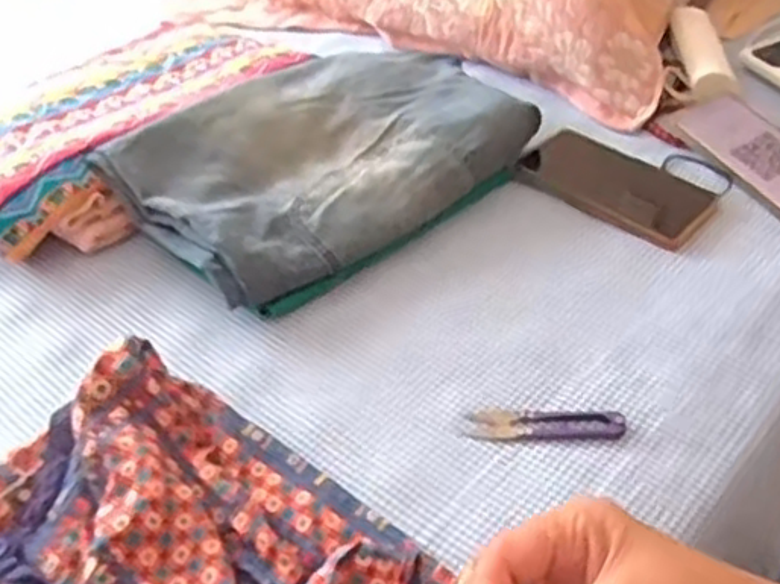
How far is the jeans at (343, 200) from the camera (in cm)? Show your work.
Edges: (161, 246), (487, 85)
Physical size ≈ 31.5 cm
Apparent size = √((487 - 161)² + (246 - 85)²) = 364 px
Focal length ≈ 920 px
Depth = focal length · physical size / apparent size = 920 · 31.5 / 364 = 79.6 cm
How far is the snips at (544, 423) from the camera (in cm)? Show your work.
Edges: (462, 426), (627, 426)
Physical size ≈ 10.6 cm
Apparent size = 627 - 462 = 165 px
Depth = focal length · physical size / apparent size = 920 · 10.6 / 165 = 59.1 cm
